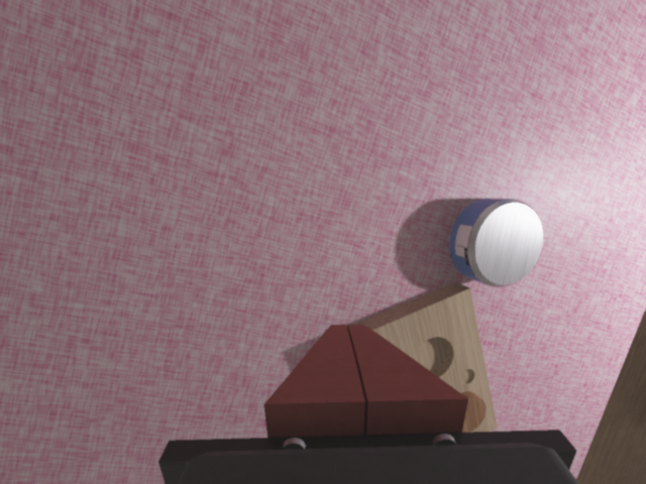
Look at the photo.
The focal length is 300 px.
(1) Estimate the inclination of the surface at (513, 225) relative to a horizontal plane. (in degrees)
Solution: 0 deg
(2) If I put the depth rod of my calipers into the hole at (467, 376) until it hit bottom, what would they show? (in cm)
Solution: 0.3cm
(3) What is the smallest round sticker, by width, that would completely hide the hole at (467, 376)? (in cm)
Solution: 1.7cm
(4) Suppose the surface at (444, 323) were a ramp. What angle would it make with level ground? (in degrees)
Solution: 0 deg
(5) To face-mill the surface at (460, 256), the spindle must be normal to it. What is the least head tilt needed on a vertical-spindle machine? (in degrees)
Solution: 90 deg
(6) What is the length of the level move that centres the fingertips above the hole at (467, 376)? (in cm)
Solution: 21.9cm
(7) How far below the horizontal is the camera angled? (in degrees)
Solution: 73 deg
